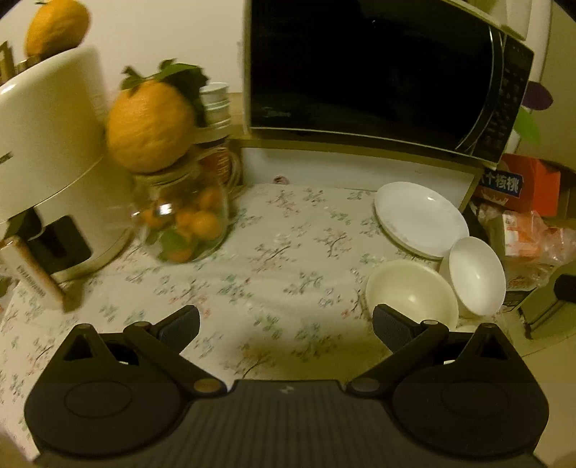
nearer item, the table @ (281, 259) vs the large citrus fruit @ (151, 126): the large citrus fruit
closest between the point at (260, 340) and the point at (147, 232): the point at (260, 340)
closer one (the point at (180, 175), the point at (421, 161)): the point at (180, 175)
